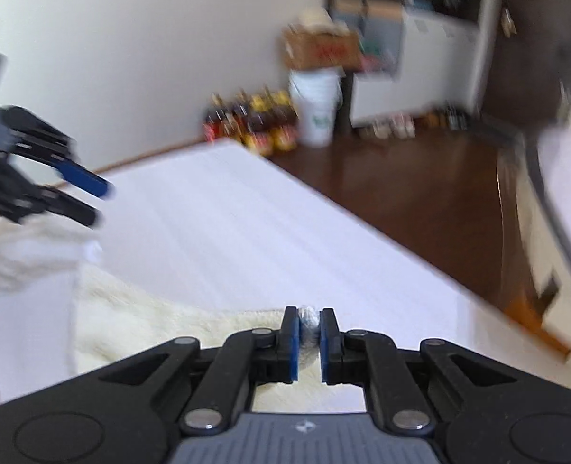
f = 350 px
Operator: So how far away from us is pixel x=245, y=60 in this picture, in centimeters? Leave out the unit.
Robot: 180.1
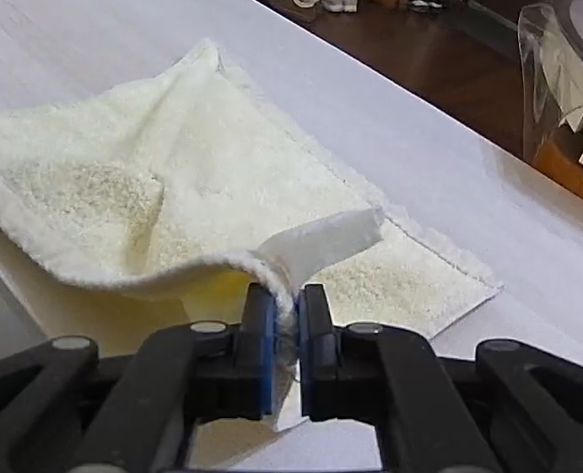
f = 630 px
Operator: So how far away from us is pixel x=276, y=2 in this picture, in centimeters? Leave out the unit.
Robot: 235.5
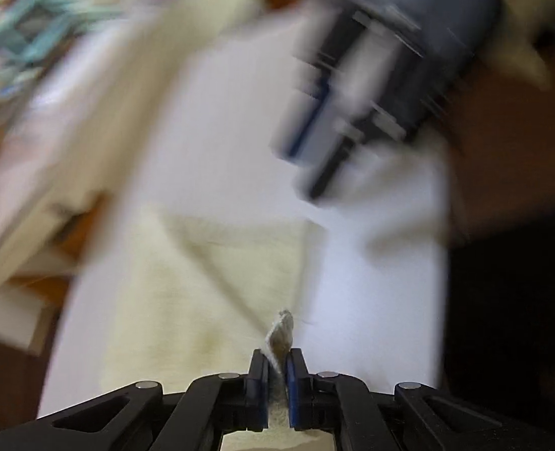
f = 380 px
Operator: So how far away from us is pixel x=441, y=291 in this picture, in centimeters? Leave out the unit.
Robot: 17.4
